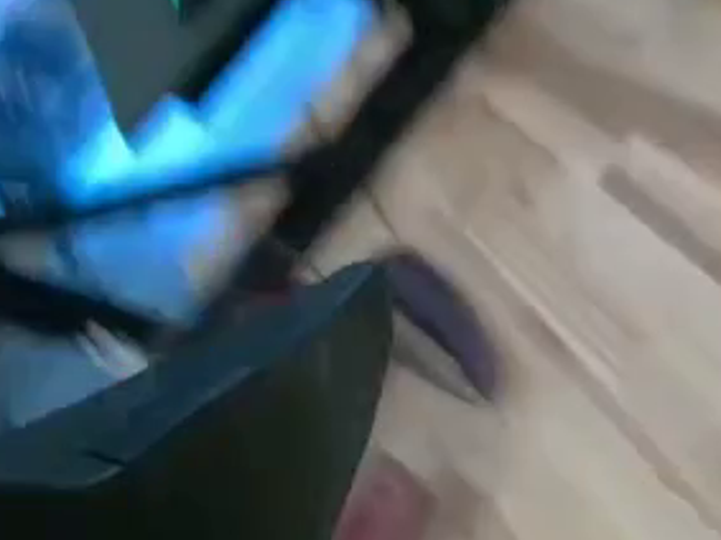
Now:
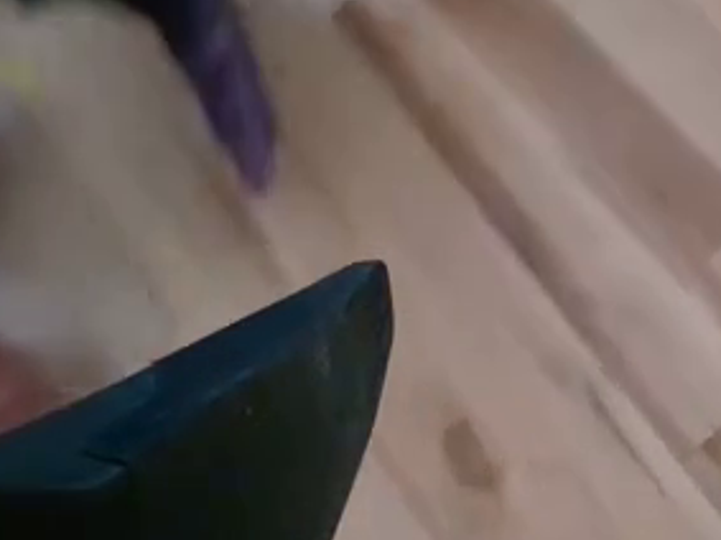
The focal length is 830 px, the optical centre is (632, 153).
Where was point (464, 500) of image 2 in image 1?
out of view
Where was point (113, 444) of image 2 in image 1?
on the gripper
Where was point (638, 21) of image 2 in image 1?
out of view
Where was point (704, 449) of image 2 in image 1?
out of view
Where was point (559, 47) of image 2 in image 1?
out of view
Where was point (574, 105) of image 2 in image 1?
out of view
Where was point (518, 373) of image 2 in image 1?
out of view
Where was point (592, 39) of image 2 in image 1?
out of view
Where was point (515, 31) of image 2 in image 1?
out of view
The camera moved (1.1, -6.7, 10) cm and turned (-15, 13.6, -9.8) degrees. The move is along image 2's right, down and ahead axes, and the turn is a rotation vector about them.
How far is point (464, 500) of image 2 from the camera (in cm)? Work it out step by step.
Same point in image 1: out of view, so can't triangulate
Estimated depth ≈ 32.4 cm
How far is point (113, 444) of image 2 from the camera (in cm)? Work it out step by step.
Same point in image 1: it moves with the camera, so can't triangulate
Estimated depth ≈ 6.2 cm
